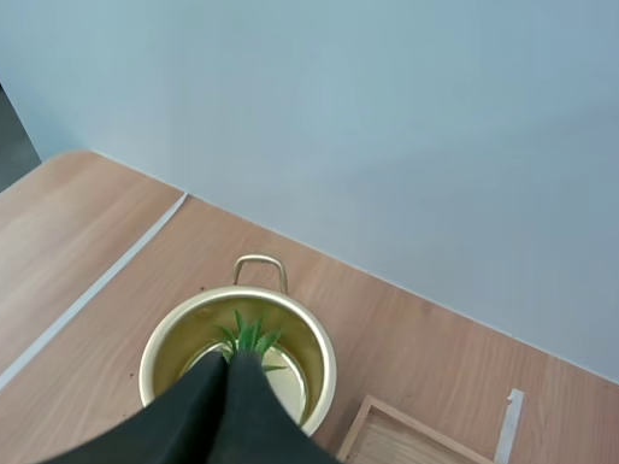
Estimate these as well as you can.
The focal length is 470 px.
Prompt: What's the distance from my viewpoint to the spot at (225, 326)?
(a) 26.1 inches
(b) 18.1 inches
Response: b

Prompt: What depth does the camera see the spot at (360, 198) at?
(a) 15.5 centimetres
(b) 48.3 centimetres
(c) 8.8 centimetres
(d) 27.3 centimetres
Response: b

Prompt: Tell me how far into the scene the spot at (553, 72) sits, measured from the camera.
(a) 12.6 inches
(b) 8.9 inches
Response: a

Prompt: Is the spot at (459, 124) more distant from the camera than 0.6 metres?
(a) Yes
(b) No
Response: b

